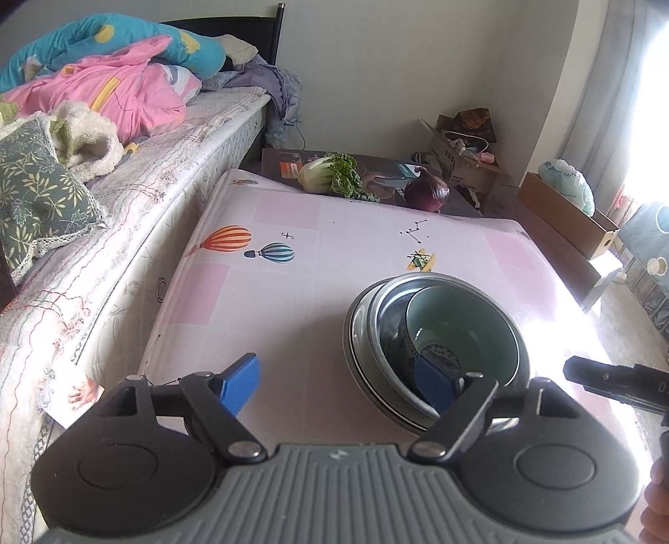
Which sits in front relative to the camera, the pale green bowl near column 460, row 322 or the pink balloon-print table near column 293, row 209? pale green bowl
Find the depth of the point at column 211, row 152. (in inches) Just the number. 24.3
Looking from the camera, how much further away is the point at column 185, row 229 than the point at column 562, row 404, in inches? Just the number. 20.0
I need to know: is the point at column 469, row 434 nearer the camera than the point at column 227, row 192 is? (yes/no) Yes.
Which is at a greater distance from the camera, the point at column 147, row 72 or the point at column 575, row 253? point at column 575, row 253
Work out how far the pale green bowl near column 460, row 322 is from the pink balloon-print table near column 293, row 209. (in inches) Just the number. 12.6
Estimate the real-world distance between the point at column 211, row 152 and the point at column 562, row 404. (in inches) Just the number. 28.8
